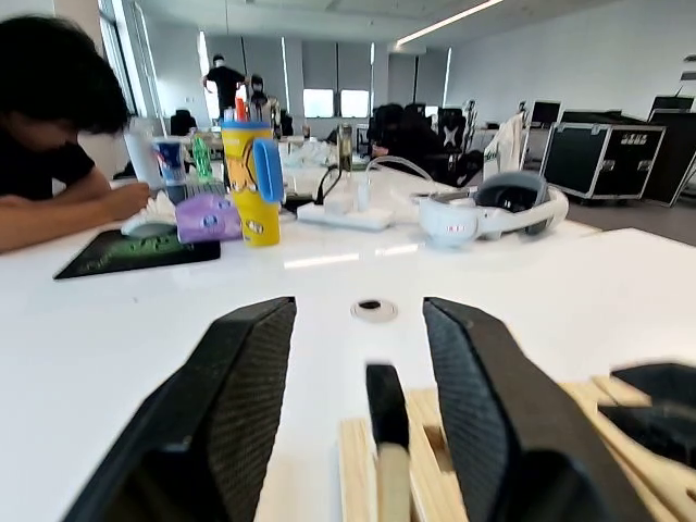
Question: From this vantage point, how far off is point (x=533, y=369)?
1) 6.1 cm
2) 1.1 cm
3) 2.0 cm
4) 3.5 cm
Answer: 1

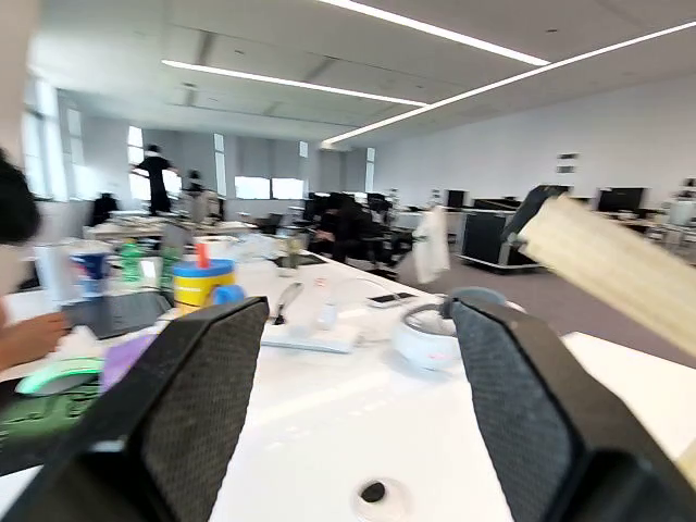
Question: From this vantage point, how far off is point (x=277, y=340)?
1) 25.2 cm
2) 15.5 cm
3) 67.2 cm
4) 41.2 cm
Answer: 3

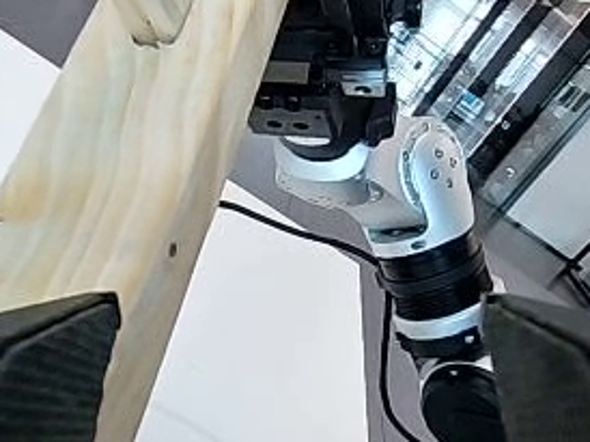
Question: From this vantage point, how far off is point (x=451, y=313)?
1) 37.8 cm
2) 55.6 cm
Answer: 1

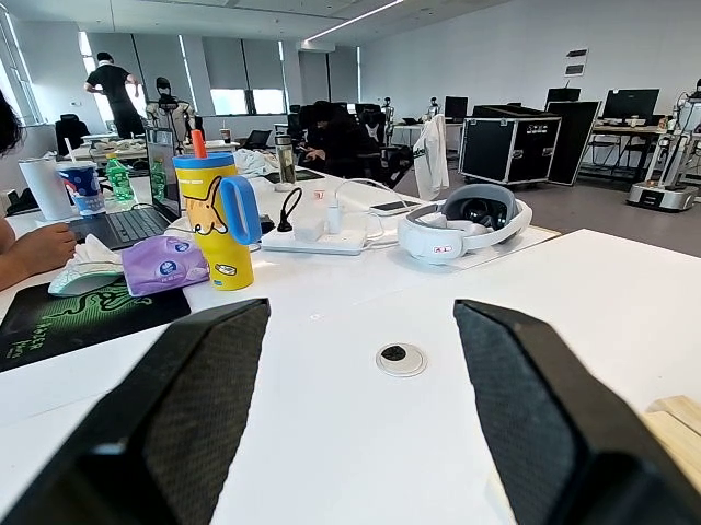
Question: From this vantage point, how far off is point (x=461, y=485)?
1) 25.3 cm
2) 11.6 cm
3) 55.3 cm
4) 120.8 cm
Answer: 1

